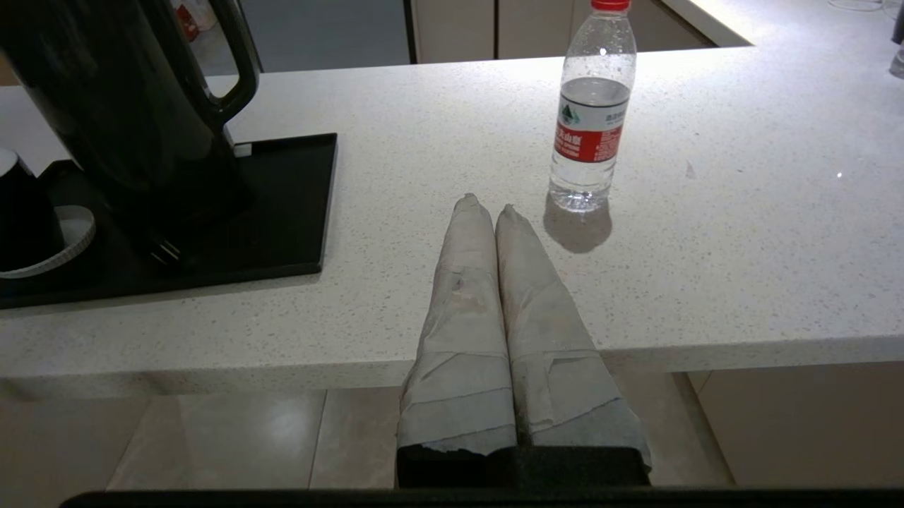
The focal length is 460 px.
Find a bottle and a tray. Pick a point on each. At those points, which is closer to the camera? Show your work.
Bottle: pixel (590, 120), depth ≈ 39.6 cm
Tray: pixel (283, 204), depth ≈ 49.2 cm
Comparison: 39.6 < 49.2
Closer to the camera: bottle
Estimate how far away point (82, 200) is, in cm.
51.1
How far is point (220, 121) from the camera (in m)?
0.457
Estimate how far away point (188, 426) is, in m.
1.130
